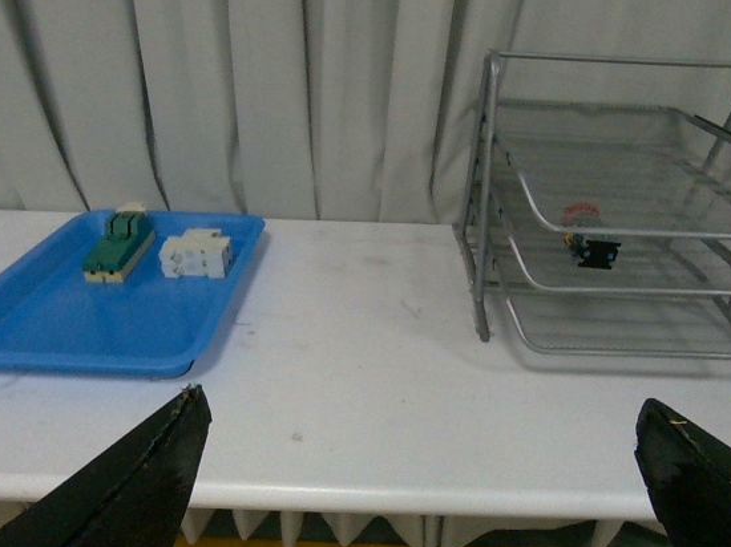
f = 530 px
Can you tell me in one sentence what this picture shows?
A white table holds a blue tray with two small block-like parts in it and a tiered metal wire rack with a small dark item on it, all in front of a pale curtain.
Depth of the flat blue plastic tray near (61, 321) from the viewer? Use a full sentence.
The flat blue plastic tray near (61, 321) lies at roughly 55.7 cm from the camera.
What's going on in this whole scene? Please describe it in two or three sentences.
Two dark gripper fingers reach in from the lower corners toward a white table. On the left is a blue tray holding a green-and-beige part and a white one, and on the right is a metal rack with wire shelves and a small dark item with red and yellow bits. Pale grey curtains hang behind the table.
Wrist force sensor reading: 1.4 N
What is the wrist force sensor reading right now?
The wrist force sensor reads 1.4 N.
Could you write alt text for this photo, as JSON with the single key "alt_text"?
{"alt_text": "A blue tray and a metal wire rack holding small parts on a white table, with two dark gripper fingers in the foreground"}
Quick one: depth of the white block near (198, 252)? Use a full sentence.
In camera coordinates, the white block near (198, 252) has a depth of 62.1 cm.
